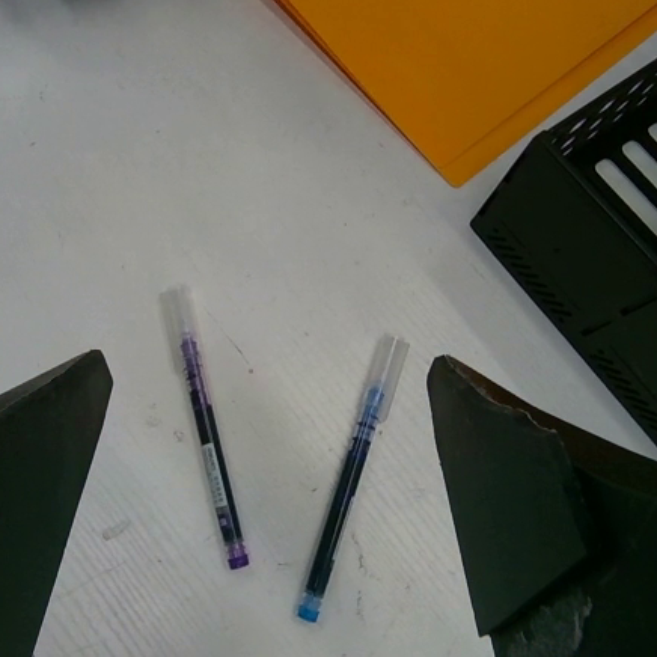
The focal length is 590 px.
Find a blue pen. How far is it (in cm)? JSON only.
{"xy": [391, 351], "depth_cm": 31.2}
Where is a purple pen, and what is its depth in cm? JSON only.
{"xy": [180, 299], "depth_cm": 31.5}
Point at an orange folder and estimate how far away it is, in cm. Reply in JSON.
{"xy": [467, 32], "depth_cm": 37.7}
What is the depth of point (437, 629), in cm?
27.1
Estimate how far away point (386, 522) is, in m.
0.285
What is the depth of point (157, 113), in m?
0.351
